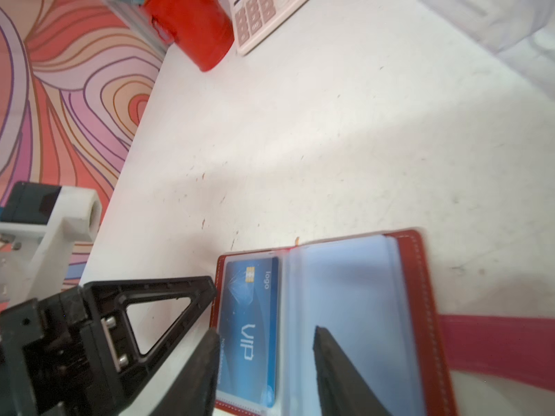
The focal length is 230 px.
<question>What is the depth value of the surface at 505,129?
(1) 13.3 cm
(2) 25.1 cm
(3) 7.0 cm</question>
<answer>1</answer>
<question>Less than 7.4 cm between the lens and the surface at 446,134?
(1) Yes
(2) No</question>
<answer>2</answer>
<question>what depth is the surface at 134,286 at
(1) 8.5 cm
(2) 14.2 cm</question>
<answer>2</answer>
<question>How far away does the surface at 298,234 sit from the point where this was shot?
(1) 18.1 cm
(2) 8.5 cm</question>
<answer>1</answer>
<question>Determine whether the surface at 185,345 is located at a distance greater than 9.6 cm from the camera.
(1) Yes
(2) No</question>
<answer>1</answer>
